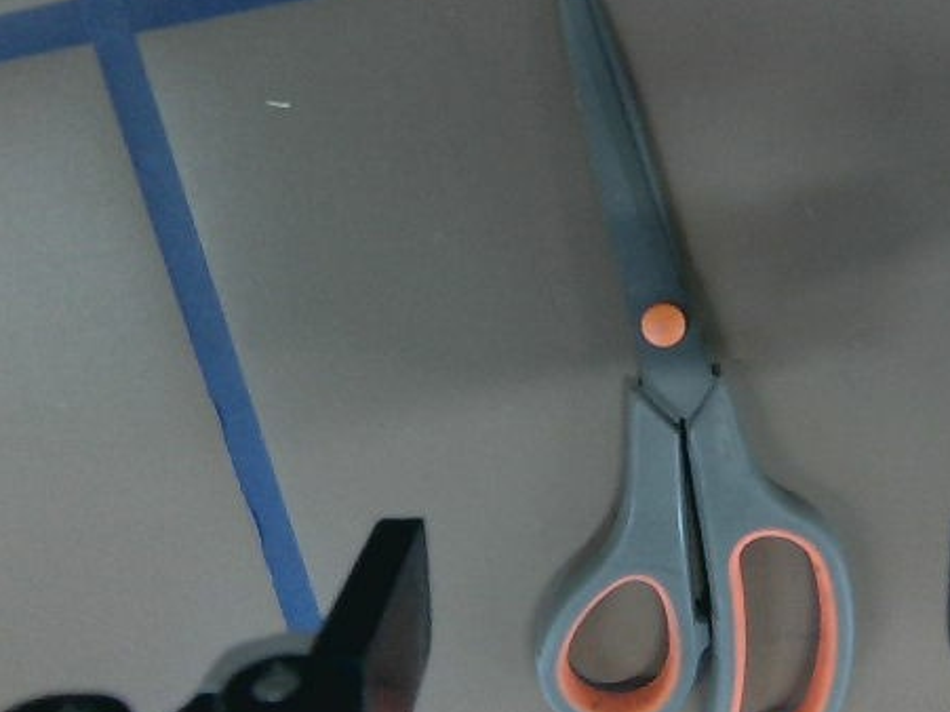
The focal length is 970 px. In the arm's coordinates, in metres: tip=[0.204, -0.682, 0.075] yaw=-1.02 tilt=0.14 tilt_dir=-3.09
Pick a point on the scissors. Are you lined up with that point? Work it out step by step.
Scissors: pixel (694, 491)
Spot straight below the gripper: (681, 449)
Offset right in the image ≈ 0.003 m
Offset up in the image ≈ -0.012 m
Image right, in the arm's axes = (cos(yaw), sin(yaw)) = (cos(-1.02), sin(-1.02)) = (0.523, -0.852)
Image up, in the arm's axes = (-sin(yaw), cos(yaw)) = (0.852, 0.523)
Move = offset right * image right + offset up * image up = 0.003 * (0.523, -0.852) + (-0.012) * (0.852, 0.523) = (-0.009, -0.009) m
Goal = tip + move = (0.204, -0.682) + (-0.009, -0.009) = (0.195, -0.691) m
Length of the move = sqrt((-0.009)^2 + (-0.009)^2) = 0.013 m
Lined up (within 0.02 m)? 0.013 < 0.02, so yes
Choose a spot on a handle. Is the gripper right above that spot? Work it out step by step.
Handle: pixel (647, 540)
Spot straight below the gripper: (681, 449)
Offset right in the image ≈ -0.008 m
Offset up in the image ≈ -0.023 m
Image right, in the arm's axes = (cos(yaw), sin(yaw)) = (cos(-1.02), sin(-1.02)) = (0.523, -0.852)
Image up, in the arm's axes = (-sin(yaw), cos(yaw)) = (0.852, 0.523)
Move = offset right * image right + offset up * image up = -0.008 * (0.523, -0.852) + (-0.023) * (0.852, 0.523) = (-0.024, -0.005) m
Goal = tip + move = (0.204, -0.682) + (-0.024, -0.005) = (0.180, -0.687) m
Length of the move = sqrt((-0.024)^2 + (-0.005)^2) = 0.025 m
Lined up (within 0.02 m)? 0.025 >= 0.02, so no
